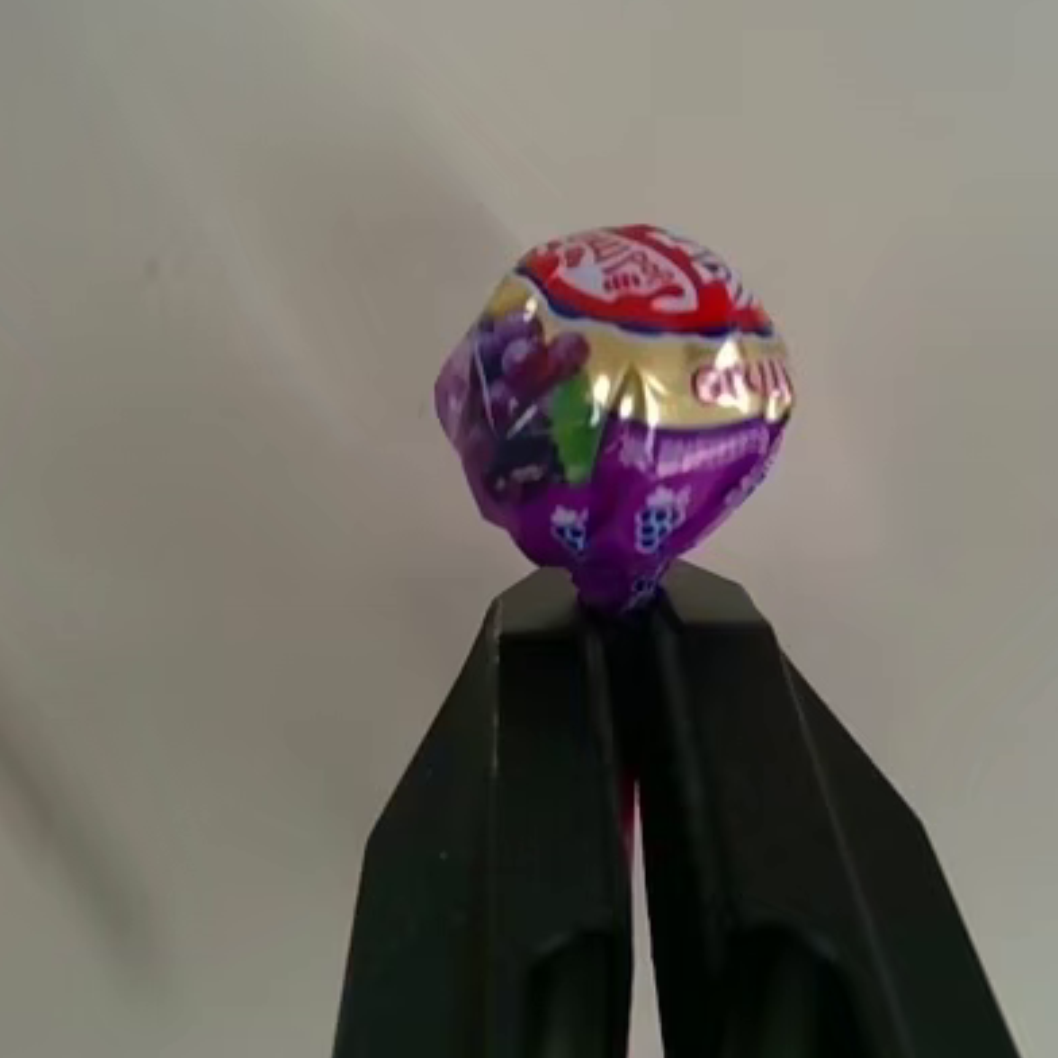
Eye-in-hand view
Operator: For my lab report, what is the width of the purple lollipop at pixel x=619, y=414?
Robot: Something like 2.8 centimetres.
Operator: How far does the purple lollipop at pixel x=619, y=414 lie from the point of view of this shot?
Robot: I'd say 7.7 centimetres.
